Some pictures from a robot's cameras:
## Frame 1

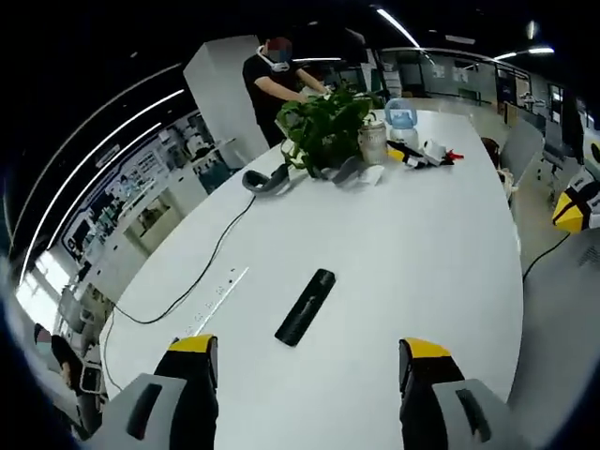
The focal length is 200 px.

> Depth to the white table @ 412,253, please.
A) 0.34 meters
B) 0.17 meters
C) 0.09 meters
A)
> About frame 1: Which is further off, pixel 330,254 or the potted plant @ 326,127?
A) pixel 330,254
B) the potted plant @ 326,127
B)
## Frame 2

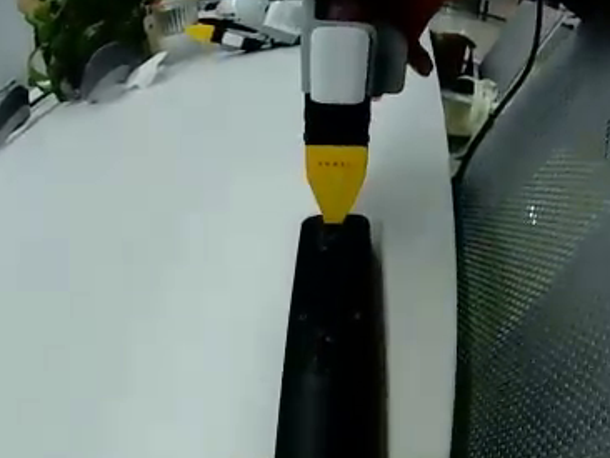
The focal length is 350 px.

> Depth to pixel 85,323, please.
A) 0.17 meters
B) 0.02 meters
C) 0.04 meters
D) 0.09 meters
A)
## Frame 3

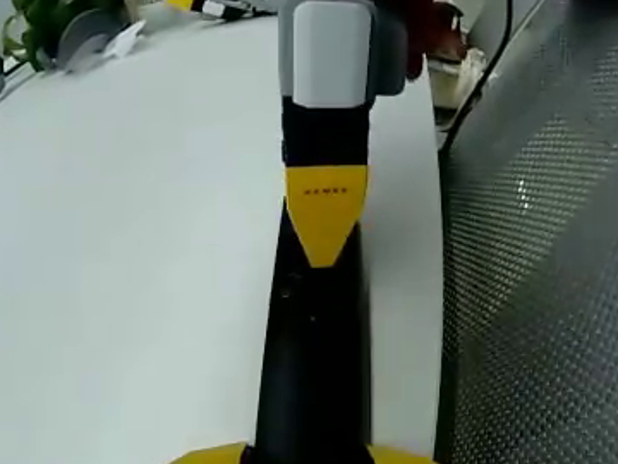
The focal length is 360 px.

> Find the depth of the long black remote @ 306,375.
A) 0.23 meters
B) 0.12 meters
B)
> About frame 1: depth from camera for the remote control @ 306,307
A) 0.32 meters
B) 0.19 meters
A)
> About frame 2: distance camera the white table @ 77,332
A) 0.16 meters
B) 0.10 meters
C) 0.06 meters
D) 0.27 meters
A)
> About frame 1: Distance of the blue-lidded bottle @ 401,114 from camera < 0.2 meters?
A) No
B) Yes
A)
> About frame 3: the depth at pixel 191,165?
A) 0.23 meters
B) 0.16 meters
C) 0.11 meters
A)
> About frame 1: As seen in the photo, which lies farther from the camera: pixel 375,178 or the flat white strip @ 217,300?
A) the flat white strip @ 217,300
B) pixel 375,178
B)
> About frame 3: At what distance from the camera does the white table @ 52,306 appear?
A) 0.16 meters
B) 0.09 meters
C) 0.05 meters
A)
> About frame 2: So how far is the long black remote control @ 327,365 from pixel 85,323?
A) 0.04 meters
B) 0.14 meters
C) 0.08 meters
B)
